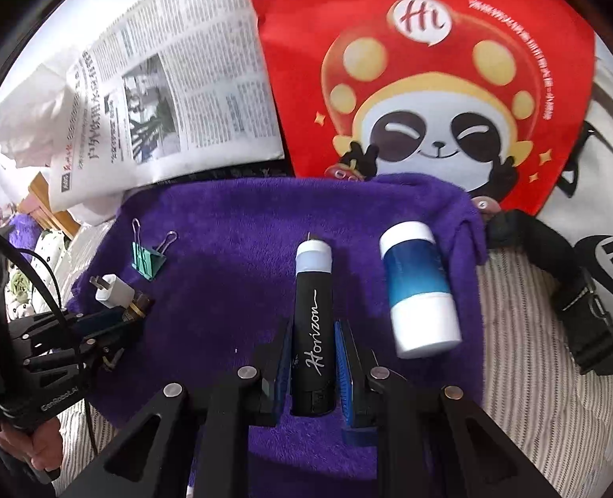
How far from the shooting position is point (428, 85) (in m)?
0.108

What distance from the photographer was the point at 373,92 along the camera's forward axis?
0.411 feet

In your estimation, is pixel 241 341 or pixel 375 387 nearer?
pixel 375 387

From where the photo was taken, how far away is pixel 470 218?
0.128m

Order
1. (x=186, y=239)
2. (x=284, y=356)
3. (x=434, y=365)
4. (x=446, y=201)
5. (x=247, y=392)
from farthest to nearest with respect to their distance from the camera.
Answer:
(x=186, y=239)
(x=446, y=201)
(x=434, y=365)
(x=284, y=356)
(x=247, y=392)

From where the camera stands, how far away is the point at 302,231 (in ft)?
0.619

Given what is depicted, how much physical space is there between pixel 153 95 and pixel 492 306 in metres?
0.328

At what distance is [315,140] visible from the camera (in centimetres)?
16.8

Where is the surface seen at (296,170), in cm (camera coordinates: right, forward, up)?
(-0.8, 19.8, 6.6)

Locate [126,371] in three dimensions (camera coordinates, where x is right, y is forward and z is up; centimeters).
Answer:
(-15.0, 14.1, -9.7)

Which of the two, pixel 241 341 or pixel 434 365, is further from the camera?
pixel 241 341

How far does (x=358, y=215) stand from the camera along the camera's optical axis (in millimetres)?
173

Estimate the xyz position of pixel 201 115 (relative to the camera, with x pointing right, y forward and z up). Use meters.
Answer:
(-0.088, 0.170, 0.114)

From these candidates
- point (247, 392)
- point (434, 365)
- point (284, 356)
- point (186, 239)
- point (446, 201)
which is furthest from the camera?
point (186, 239)

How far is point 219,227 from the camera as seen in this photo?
0.211 m

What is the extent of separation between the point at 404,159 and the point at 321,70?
83 millimetres

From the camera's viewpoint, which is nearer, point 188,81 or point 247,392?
point 247,392

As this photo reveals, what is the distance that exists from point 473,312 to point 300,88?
0.173 metres

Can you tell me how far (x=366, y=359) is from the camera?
0.082 m

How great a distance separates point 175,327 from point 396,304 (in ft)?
0.516

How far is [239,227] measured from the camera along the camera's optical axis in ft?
0.674

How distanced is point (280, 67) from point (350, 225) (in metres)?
0.125

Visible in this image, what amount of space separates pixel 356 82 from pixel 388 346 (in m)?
0.162
